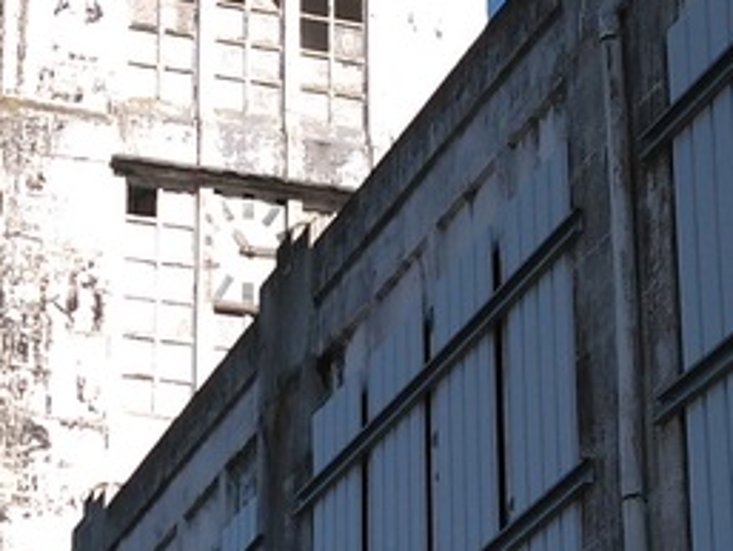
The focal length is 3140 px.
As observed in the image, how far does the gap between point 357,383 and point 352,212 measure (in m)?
2.07

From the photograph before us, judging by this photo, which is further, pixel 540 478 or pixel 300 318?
pixel 300 318

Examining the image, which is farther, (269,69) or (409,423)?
(269,69)

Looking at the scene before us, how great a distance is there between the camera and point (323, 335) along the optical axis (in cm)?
3356

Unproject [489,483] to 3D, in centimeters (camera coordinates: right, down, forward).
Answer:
(109, 186, 2798)

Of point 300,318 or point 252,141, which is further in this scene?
point 252,141

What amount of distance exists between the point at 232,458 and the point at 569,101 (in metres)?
10.3

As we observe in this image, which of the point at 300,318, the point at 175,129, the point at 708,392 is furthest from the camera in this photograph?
the point at 175,129

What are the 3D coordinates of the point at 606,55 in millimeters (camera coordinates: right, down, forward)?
(2004, -1837, 26283)

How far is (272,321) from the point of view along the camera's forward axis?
35291 millimetres

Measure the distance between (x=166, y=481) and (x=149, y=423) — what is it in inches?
428

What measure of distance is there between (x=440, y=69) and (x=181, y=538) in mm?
16595

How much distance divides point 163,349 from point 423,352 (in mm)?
19804

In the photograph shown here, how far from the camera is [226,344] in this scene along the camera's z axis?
1972 inches

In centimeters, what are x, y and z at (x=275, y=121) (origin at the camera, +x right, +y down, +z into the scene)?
(-149, -252, 5145)

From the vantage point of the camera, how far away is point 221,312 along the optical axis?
4987 centimetres

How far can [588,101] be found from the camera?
26.7 m

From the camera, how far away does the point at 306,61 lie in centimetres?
5258

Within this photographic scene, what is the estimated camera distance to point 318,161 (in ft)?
169

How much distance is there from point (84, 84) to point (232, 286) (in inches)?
166

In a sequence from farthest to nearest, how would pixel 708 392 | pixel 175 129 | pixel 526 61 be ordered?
pixel 175 129
pixel 526 61
pixel 708 392

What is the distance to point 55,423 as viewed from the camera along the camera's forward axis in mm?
48989

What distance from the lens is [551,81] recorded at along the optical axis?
28004 mm
